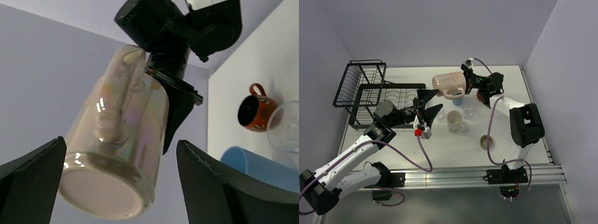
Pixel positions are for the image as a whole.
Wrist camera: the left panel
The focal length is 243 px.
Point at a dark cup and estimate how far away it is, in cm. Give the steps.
Position in the image: (256, 113)
Edges: (248, 128), (265, 94)
Apparent size = sqrt((265 - 248)^2 + (128 - 94)^2) = 38 px
True size ≈ 8.5 cm
Depth = focal length * true size / apparent size = 243 * 8.5 / 38 = 54.4 cm
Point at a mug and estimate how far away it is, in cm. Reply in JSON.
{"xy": [119, 146], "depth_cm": 16.8}
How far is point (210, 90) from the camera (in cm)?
87.8
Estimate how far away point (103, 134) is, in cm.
16.6
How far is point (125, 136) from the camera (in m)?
0.172
